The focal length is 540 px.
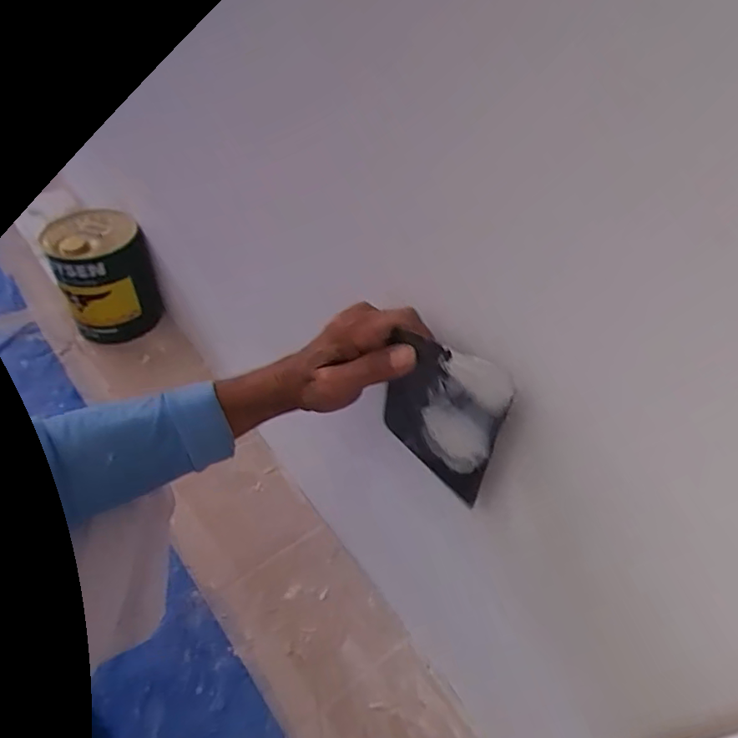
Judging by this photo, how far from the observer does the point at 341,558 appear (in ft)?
2.726

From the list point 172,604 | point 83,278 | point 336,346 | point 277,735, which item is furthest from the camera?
point 83,278

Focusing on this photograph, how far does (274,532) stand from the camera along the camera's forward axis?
845 mm

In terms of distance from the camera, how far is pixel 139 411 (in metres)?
0.421

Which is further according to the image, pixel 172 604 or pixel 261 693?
pixel 172 604

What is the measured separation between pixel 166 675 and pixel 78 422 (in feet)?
1.493

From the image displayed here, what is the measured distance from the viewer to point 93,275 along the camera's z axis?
974 millimetres

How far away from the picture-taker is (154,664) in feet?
2.325

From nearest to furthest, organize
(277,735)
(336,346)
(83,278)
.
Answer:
(336,346) < (277,735) < (83,278)

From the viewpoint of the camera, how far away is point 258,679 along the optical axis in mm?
701

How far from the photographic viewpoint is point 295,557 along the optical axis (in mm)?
820

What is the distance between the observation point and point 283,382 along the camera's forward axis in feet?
1.407

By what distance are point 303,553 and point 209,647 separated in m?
0.179

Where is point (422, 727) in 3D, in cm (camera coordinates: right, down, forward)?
(6.8, 45.5, 68.0)

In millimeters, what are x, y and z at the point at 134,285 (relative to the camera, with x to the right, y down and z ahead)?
(-465, -165, 1063)

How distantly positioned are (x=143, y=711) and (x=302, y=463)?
1.316 feet

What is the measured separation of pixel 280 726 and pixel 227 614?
6.33 inches

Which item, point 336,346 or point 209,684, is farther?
point 209,684

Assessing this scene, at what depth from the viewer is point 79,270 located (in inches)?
37.84

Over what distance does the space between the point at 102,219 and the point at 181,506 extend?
0.587m

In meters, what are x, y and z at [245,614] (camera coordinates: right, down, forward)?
(-0.174, 0.345, 0.755)

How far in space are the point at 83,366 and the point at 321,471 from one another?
587 millimetres

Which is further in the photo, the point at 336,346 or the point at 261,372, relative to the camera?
the point at 261,372
